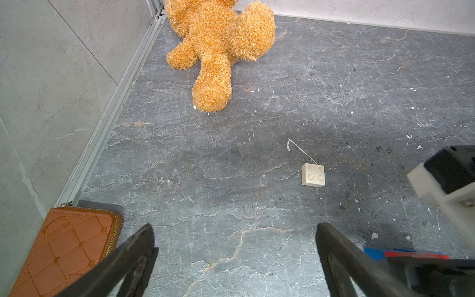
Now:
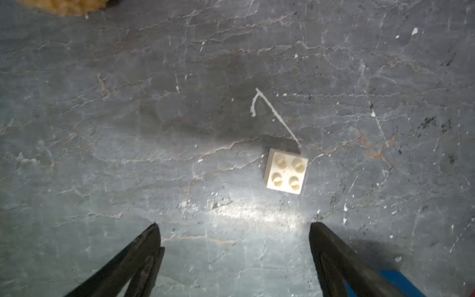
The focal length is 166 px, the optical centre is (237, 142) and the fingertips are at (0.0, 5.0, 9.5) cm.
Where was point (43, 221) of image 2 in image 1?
[164, 222]
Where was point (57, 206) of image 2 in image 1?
[176, 210]
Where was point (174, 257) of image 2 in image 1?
[252, 246]
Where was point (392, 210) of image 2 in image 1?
[385, 200]
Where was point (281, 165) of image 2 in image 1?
[312, 169]
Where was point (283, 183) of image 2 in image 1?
[314, 179]
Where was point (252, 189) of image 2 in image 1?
[296, 191]
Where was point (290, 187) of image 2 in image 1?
[319, 181]
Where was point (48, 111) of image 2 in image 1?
[183, 154]
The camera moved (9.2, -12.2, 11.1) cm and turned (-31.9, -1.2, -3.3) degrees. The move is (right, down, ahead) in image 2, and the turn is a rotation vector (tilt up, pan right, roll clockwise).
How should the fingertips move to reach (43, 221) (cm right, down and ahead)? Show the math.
In image 1: (164, 222)
Lens distortion: small
Without the rotation = (164, 222) rotated by (31.9, 1.2, 3.3) degrees = (173, 120)
Disparity in x = 173 - 43 = 130 px
Pixels from centre = 173 - 237 = -64 px
Depth = (focal length * move right - pixels from centre * move ahead) / disparity = (166 * 9.2 - (-64) * 11.1) / 130 = (1527.2 - (-710.4)) / 130 = 2237.6 / 130 = 17.2 cm
Right of the camera: about -20.1 cm
Down from the camera: about 7.7 cm
Offset = (right, down, depth) - fingertips = (-20.1, 7.7, 17.2) - (0.0, 5.0, 9.5) = (-20.1, 2.7, 7.7) cm
Between the fingers? no
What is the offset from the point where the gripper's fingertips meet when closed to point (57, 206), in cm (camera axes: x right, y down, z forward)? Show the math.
In image 1: (176, 210)
Lens distortion: small
Without the rotation = (176, 210) rotated by (31.9, 1.2, 3.3) degrees = (182, 110)
Disparity in x = 182 - 57 = 125 px
Pixels from centre = 182 - 237 = -55 px
Depth = (focal length * move right - pixels from centre * move ahead) / disparity = (166 * 9.2 - (-55) * 11.1) / 125 = (1527.2 - (-610.5)) / 125 = 2137.7 / 125 = 17.1 cm
Right of the camera: about -18.5 cm
Down from the camera: about 6.2 cm
Offset = (right, down, depth) - fingertips = (-18.5, 6.2, 17.1) - (0.0, 5.0, 9.5) = (-18.5, 1.2, 7.6) cm
Between the fingers? no
